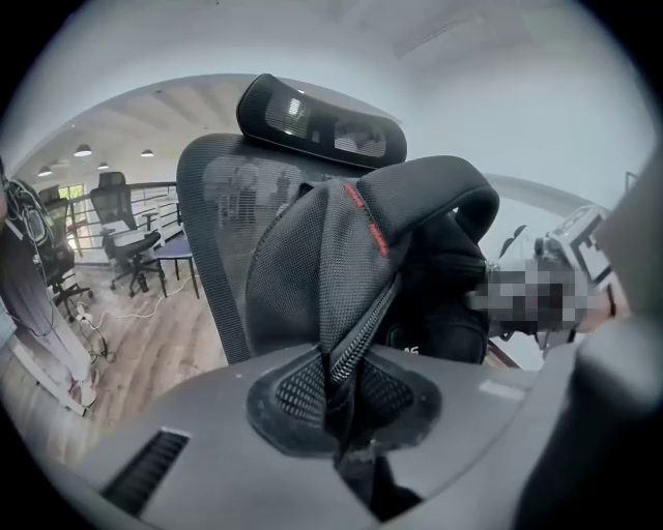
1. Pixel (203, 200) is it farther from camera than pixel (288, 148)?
nope
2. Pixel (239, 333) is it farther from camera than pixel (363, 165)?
nope
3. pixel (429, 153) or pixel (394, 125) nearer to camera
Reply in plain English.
I'd say pixel (394, 125).
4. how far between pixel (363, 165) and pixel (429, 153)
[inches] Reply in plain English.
Around 75.6 inches.
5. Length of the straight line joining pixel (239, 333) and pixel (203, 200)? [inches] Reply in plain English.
The distance is about 9.1 inches.
